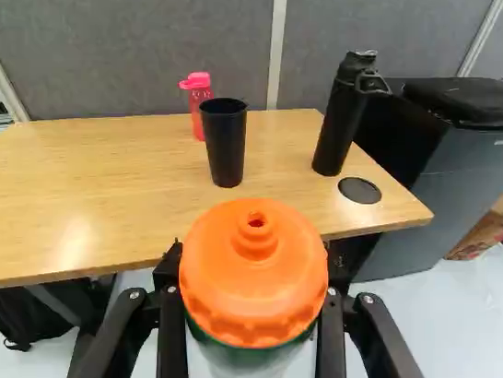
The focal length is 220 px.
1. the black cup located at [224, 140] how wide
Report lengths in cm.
I'd estimate 7.7 centimeters.
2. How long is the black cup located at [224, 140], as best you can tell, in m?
Around 0.177 meters, longest side.
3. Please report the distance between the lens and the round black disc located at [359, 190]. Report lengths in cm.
About 49.5 centimeters from the camera.
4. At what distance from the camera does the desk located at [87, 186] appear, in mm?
About 475 millimeters from the camera.
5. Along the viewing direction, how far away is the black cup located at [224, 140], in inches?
Looks like 15.9 inches.
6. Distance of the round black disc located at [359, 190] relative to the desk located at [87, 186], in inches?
Just about 23.7 inches.
